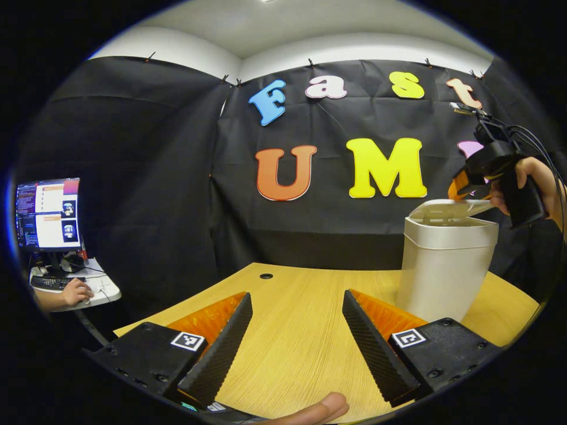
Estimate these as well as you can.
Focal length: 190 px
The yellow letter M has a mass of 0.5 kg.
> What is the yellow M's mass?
The yellow M has a mass of 0.5 kg.
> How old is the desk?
Can't tell from the photo.
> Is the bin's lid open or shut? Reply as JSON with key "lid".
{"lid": "open"}
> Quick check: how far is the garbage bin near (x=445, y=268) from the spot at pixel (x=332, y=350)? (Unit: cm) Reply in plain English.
It comes to 26.1cm.
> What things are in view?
A wooden table, a bin, colourful letters on black curtains, a computer screen, a keyboard, people's hands and black-and-orange grippers are in view.
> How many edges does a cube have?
A cube has 12 edges.
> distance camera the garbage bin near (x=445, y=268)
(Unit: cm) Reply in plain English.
I'd estimate 22.4cm.
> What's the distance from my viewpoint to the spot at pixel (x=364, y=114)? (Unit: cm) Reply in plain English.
Close to 69.0cm.
